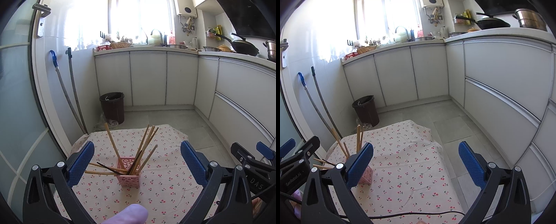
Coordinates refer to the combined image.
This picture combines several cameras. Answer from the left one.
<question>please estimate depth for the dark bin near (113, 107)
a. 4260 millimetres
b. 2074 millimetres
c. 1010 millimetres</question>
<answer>c.</answer>
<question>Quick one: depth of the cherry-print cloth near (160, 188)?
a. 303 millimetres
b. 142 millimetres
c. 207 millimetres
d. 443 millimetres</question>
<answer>a.</answer>
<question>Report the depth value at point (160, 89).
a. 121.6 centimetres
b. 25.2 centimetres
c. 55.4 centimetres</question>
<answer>a.</answer>
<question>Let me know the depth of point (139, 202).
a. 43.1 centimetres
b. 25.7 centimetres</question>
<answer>b.</answer>
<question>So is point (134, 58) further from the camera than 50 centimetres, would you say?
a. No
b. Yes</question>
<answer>b.</answer>
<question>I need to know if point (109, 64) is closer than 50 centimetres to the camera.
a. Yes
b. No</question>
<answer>b.</answer>
